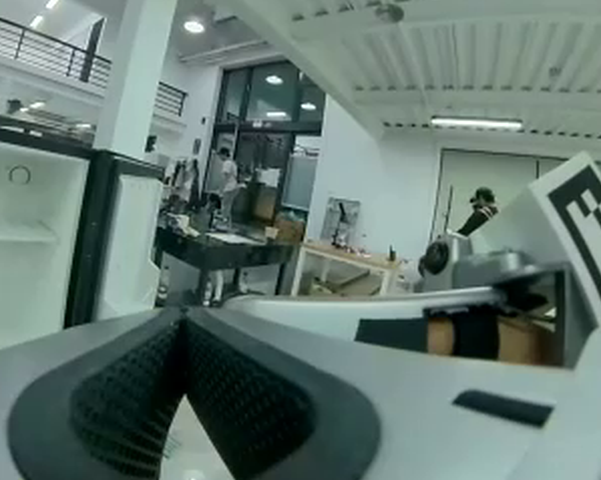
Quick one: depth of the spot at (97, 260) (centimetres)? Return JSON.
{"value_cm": 42.7}

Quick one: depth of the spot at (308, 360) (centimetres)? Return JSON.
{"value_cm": 8.5}

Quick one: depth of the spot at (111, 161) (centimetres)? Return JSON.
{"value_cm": 40.5}

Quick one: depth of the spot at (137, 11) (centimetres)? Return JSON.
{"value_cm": 111.8}

